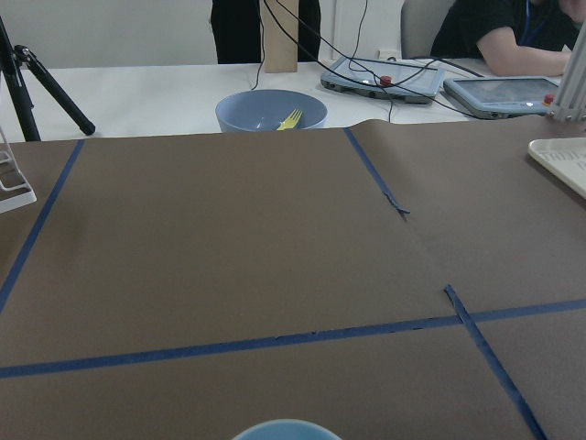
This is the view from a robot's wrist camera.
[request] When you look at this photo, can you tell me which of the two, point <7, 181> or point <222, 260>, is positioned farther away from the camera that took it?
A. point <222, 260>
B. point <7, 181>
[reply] B.
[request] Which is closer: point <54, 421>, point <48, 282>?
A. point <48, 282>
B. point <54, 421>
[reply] B.
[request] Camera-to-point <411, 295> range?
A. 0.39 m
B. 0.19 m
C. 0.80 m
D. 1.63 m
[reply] A.
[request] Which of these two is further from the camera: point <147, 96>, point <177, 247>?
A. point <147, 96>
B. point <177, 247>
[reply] A.
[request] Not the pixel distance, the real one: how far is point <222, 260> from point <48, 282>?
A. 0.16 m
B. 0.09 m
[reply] A.
